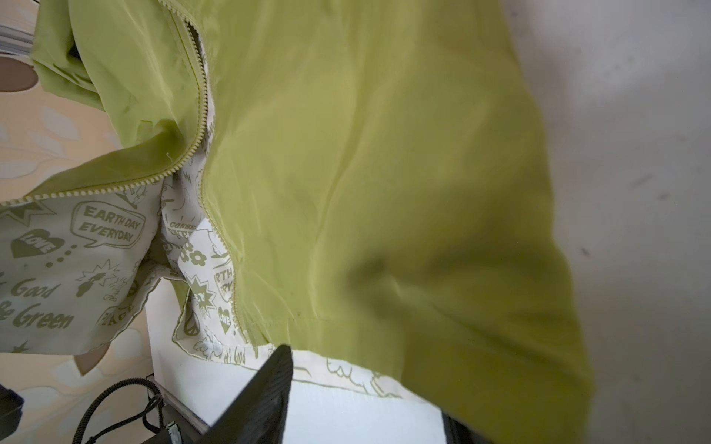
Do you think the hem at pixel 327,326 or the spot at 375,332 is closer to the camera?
the spot at 375,332

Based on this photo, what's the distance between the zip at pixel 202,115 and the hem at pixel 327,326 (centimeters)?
approximately 22.4 centimetres

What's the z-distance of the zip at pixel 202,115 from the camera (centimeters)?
approximately 23.8 centimetres

